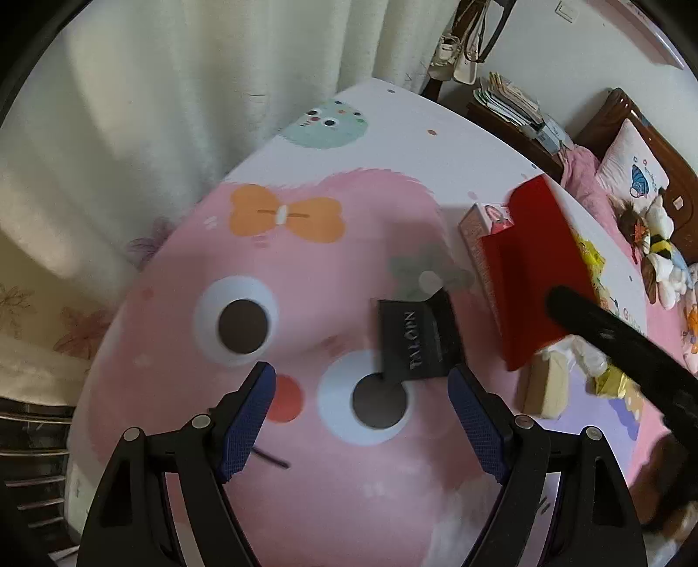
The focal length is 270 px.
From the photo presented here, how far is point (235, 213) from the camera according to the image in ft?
0.733

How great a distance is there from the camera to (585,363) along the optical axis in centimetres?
22.9

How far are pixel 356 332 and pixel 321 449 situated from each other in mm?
93

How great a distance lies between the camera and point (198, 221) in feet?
0.702

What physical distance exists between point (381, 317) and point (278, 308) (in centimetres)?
8.1

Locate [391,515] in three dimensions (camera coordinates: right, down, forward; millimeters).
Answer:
(23, 170, 154)

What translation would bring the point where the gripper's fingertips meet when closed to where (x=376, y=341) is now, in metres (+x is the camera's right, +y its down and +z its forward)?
(0.011, 0.001, 0.073)

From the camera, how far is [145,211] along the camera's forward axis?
225 mm

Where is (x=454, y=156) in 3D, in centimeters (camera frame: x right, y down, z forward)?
(12.3, -18.5, 30.9)

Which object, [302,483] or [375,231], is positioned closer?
[302,483]

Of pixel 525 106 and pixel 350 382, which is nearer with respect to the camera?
pixel 350 382

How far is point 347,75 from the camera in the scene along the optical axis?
0.362 m

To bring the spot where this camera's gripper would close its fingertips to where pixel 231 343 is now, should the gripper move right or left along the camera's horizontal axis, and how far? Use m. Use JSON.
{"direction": "left", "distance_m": 0.099}

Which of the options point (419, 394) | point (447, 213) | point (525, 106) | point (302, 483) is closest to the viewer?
point (302, 483)

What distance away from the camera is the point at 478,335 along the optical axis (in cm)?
22.0

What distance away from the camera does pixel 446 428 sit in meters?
0.187

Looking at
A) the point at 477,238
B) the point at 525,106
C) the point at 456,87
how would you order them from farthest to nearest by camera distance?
the point at 456,87 > the point at 525,106 > the point at 477,238

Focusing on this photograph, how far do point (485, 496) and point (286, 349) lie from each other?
21.6cm

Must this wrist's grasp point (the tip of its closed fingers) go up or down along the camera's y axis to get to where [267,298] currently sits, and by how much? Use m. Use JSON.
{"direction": "up", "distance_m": 0.032}

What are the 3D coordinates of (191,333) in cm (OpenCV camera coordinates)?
(-13.6, 3.0, 18.0)

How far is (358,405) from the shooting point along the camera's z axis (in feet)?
0.604

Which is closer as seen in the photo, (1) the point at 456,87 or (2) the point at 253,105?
(2) the point at 253,105

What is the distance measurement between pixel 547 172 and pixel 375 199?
3.231ft

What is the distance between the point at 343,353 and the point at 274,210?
0.144m

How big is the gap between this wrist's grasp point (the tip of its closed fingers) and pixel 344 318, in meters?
0.079

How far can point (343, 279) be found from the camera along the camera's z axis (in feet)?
0.714

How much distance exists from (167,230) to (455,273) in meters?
0.348
